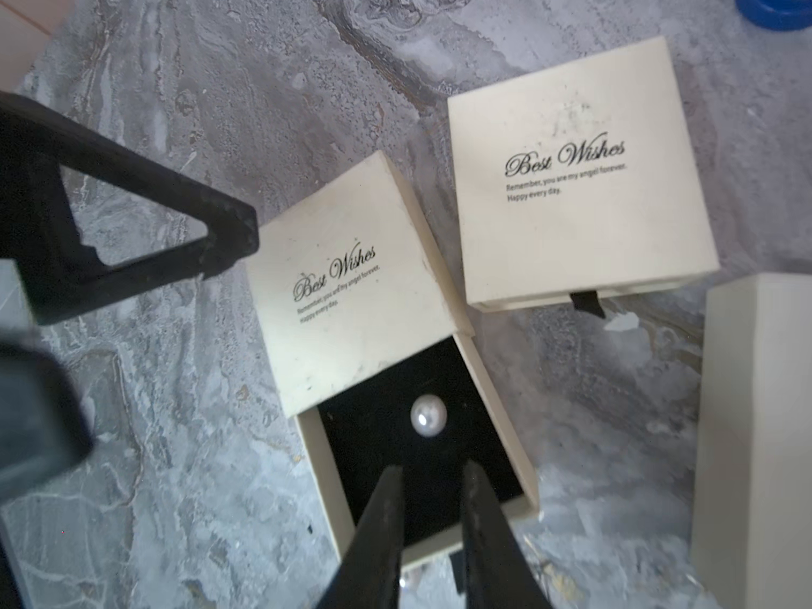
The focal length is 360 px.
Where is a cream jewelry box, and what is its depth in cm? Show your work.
Position in the image: (583, 210)
Opposite edges: (543, 70), (595, 291)
Span in pixels = √((595 - 543)² + (291 - 70)²) = 227 px
True span ≈ 8.0 cm
Depth = focal length × true span / span in pixels = 360 × 8.0 / 227 = 12.7 cm
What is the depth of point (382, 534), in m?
0.071
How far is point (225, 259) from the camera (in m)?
0.122
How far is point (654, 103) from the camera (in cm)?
12.2
